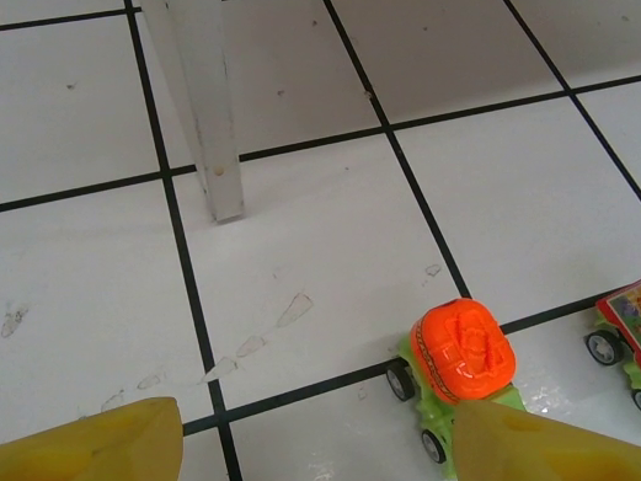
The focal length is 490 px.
Which vertical rule-of-thirds line is the white shelf leg at pixel (199, 83) nearer to: left or right?
(1) left
(2) right

(1)

Which half, bottom or top, does the white shelf leg at pixel (199, 83) occupy after the frame is given a three-quarter turn clockwise?
(1) bottom
(2) top

(1)

Using the usual image convention with the origin at the top-left corner, which has a smaller row index: the white shelf leg at pixel (199, 83) or the orange-domed green toy car at pixel (460, 359)?
(1) the white shelf leg
(2) the orange-domed green toy car

(1)

If y coordinates were measured upward from the bottom edge of the photo, which of the white shelf leg at pixel (199, 83) or the orange-domed green toy car at pixel (460, 359) would have the larger y?
(1) the white shelf leg
(2) the orange-domed green toy car

(1)

